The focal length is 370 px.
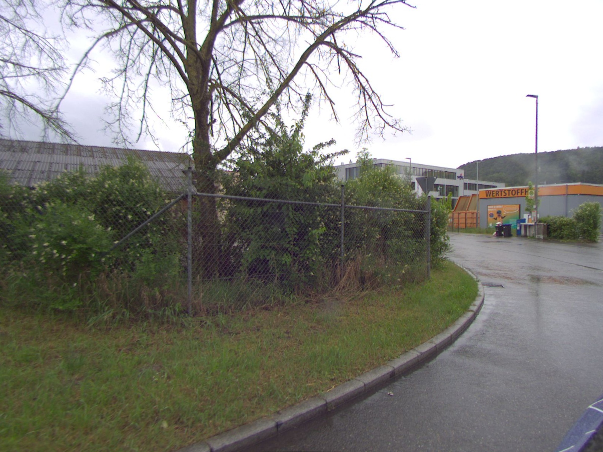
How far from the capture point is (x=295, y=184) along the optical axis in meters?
6.11

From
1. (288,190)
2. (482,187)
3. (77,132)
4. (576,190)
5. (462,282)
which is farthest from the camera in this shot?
(482,187)

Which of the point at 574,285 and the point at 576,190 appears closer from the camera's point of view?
the point at 574,285

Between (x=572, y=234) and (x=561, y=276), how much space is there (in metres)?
17.8

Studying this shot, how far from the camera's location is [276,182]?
6.06 meters

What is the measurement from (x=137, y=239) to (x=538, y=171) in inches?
1165

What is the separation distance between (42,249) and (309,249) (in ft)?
12.9

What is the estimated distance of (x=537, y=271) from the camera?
11583 mm

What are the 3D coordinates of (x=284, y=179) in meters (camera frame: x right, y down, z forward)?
(-0.28, -0.73, 6.15)

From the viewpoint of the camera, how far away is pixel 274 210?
6.87 meters

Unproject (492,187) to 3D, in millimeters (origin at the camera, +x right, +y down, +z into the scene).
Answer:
(21367, -4197, 41856)

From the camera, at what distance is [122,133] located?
7668mm

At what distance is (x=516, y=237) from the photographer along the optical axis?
2905 cm

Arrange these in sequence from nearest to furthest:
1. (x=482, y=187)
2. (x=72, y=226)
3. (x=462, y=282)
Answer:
1. (x=72, y=226)
2. (x=462, y=282)
3. (x=482, y=187)

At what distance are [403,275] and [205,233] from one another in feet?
14.4

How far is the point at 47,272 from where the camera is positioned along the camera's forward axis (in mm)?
5247

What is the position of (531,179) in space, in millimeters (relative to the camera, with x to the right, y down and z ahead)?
(19807, -3884, 32231)

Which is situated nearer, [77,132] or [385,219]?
[385,219]

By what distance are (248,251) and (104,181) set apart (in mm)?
2871

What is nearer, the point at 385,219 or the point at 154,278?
the point at 154,278

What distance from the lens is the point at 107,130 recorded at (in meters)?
7.60

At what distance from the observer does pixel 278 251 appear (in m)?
6.81

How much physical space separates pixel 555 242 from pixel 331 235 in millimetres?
21663
